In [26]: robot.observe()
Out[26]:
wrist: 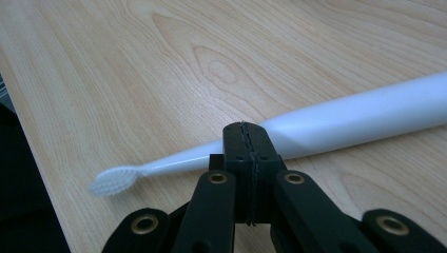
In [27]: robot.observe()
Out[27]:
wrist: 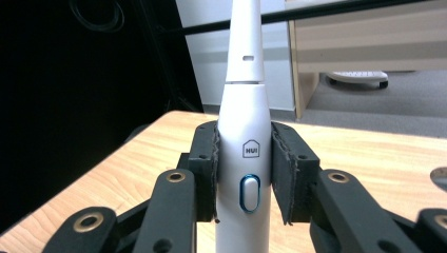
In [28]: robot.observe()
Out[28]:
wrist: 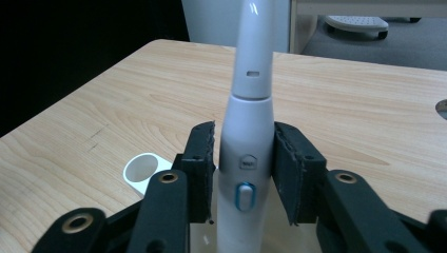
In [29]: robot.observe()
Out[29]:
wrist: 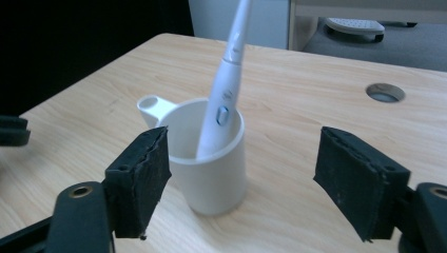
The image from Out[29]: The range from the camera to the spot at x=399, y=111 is 30.4 cm.
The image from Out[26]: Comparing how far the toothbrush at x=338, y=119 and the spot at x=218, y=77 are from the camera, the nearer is the toothbrush at x=338, y=119.
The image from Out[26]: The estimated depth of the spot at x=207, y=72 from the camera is 15.7 cm.
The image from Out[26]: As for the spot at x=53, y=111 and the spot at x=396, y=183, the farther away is the spot at x=53, y=111.
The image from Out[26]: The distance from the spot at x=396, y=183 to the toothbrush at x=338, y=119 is 4.2 cm.
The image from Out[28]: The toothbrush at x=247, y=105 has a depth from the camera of 8.4 cm.
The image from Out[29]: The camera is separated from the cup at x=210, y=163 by 16.9 cm.
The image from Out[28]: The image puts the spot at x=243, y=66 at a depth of 8.2 cm.
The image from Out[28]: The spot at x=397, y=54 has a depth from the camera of 139.9 cm.
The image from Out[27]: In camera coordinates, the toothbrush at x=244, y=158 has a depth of 9.1 cm.
